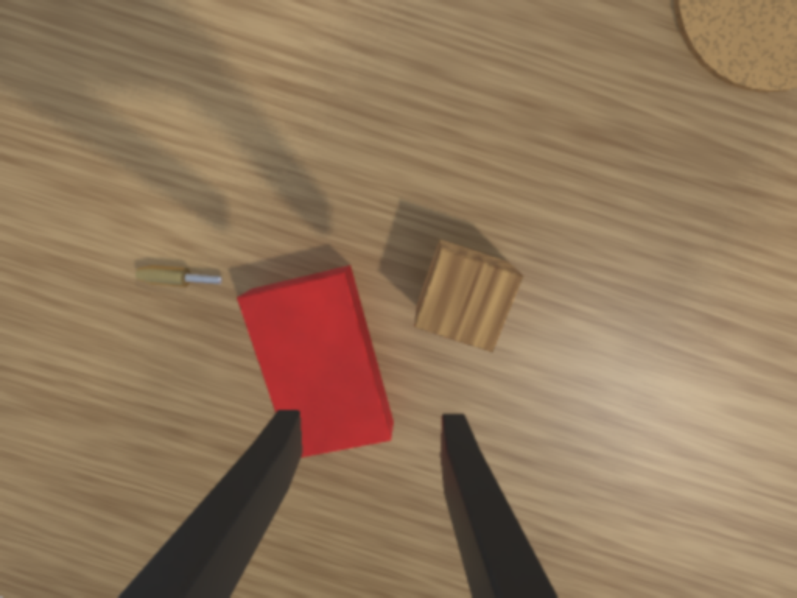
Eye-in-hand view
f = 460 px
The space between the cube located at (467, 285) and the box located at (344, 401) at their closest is 2.6 cm.
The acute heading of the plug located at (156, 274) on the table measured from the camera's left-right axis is 4 deg.
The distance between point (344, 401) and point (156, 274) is 10.9 cm.
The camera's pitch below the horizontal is 75 deg.
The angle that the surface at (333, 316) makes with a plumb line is 90 deg.
